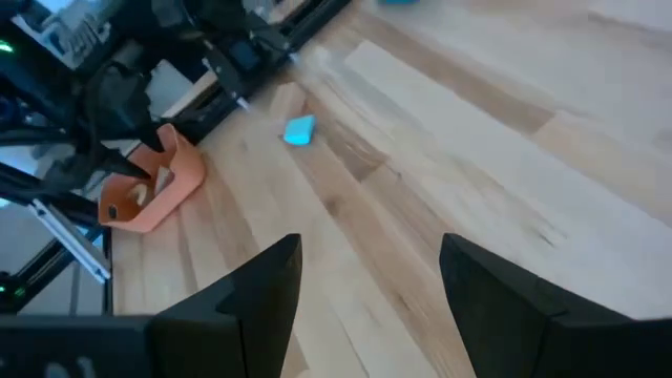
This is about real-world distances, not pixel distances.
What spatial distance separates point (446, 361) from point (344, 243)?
0.133m

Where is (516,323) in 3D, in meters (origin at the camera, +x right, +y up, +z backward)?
(0.035, -0.027, -0.068)

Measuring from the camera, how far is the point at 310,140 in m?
0.421

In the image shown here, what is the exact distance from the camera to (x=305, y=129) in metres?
0.411

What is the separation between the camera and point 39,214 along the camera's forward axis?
488 mm

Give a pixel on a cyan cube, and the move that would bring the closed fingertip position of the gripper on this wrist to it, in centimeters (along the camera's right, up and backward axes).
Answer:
(299,130), offset (-6.1, 9.2, -30.6)

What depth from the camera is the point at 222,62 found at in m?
0.564

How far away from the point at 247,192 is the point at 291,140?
8.7 cm

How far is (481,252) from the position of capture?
9.1 cm

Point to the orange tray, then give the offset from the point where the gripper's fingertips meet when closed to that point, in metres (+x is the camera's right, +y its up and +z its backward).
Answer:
(147, 189), offset (-0.296, 0.021, -0.391)

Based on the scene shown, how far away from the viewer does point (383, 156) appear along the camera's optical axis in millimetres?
352

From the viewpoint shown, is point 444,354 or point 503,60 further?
point 503,60

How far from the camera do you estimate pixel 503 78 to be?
324 mm

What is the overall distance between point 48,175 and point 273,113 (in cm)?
25.8

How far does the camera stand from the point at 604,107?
10.45 inches

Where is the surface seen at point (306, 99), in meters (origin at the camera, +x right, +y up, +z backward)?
(-0.048, 0.126, -0.466)

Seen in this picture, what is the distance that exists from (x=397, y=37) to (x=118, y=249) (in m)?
0.514

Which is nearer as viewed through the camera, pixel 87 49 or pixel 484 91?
pixel 484 91

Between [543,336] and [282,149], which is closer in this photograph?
[543,336]
